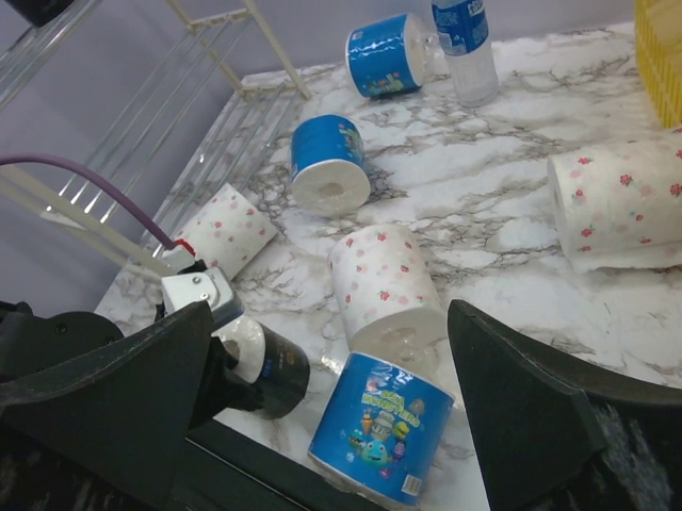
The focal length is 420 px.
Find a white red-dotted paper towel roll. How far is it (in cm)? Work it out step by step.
Pixel: (228, 231)
Endpoints: (203, 207), (253, 257)
Size in the image = √((253 − 203)² + (257 − 207)²) = 71 px
True size ≈ 10.4 cm
Distance from the camera = focal length × true size ÷ size in the image = 420 × 10.4 ÷ 71 = 61.5 cm
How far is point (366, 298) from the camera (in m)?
0.422
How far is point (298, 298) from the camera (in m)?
0.594
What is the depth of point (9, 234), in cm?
68.9
